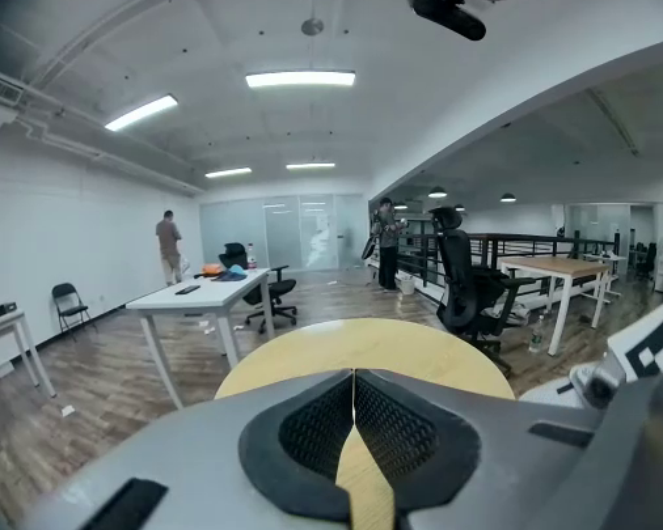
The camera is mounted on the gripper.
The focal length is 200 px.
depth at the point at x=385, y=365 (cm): 41
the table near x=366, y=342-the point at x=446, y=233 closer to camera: table near x=366, y=342
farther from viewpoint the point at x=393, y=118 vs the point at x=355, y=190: point at x=355, y=190
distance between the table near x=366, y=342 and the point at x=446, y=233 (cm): 100
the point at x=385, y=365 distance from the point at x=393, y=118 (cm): 479
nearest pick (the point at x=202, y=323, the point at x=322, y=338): point at x=322, y=338
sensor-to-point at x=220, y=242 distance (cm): 583
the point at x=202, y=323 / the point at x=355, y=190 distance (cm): 518
